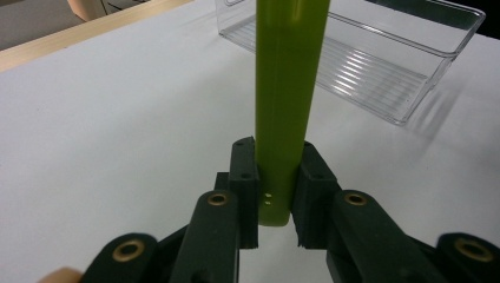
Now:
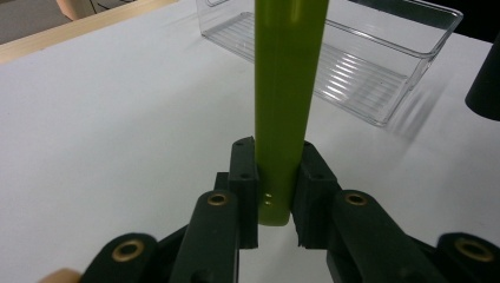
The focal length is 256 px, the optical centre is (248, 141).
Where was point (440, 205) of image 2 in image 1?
[462, 204]
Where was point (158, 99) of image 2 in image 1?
[179, 97]
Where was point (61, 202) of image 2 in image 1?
[91, 195]
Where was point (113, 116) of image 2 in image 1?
[136, 112]
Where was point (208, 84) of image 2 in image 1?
[227, 82]
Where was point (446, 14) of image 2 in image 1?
[469, 14]
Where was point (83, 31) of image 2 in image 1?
[101, 29]
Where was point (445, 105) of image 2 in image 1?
[464, 105]
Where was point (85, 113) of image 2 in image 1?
[109, 110]
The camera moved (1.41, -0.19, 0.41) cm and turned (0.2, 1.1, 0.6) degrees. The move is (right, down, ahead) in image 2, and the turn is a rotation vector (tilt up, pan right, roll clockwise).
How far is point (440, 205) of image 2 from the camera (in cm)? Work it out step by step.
Same point in image 1: (462, 204)
Lens distortion: small
Without the rotation = (462, 204) rotated by (-0.2, -1.1, -0.6) degrees = (455, 202)
Shift in x = 455 - 440 = 15 px
Pixels from centre = 455 - 248 = 207 px
Depth = (focal length · move right - pixels from centre · move ahead) / shift = (256 · 1.41 - 207 · 0.41) / 15 = (360.96 - 84.87) / 15 = 276.09 / 15 = 18.4 cm
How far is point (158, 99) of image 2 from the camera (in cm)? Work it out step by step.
Same point in image 1: (179, 97)
Lens distortion: small
Without the rotation = (179, 97) rotated by (-0.2, -1.1, -0.6) degrees = (173, 98)
Shift in x = 173 - 158 = 15 px
Pixels from centre = 173 - 248 = -75 px
Depth = (focal length · move right - pixels from centre · move ahead) / shift = (256 · 1.41 - (-75) · 0.41) / 15 = (360.96 - (-30.75)) / 15 = 391.71 / 15 = 26.1 cm
